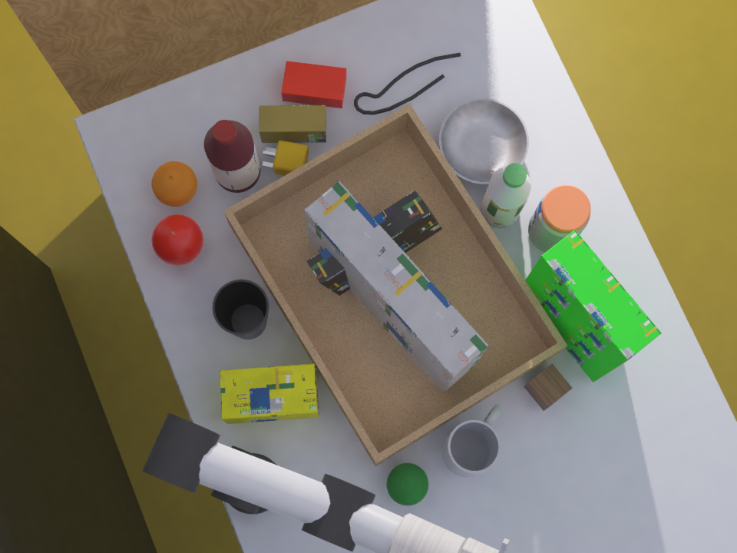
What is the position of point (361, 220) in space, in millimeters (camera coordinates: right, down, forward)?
(-9, -72, 1494)

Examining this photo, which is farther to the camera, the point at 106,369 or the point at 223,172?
the point at 106,369

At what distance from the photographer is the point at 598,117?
7.991 ft

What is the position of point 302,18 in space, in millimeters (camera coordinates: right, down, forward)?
(-113, -440, 2006)

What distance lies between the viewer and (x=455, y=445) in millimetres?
1617

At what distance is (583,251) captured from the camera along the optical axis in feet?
4.78

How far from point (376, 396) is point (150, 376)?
813 millimetres

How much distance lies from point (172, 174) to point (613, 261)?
63.5 cm

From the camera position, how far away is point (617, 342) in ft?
4.70

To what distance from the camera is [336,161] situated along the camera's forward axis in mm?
1664

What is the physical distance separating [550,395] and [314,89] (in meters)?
0.55

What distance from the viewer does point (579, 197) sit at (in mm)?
1567

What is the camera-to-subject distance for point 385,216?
155.8 cm

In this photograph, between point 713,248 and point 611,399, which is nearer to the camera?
point 611,399

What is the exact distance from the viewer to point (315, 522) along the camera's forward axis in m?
1.27

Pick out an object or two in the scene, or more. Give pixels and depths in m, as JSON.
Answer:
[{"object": "cup", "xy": [241, 309], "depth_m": 1.654}, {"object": "ball", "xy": [407, 484], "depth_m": 1.553}]

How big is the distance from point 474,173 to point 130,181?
495mm
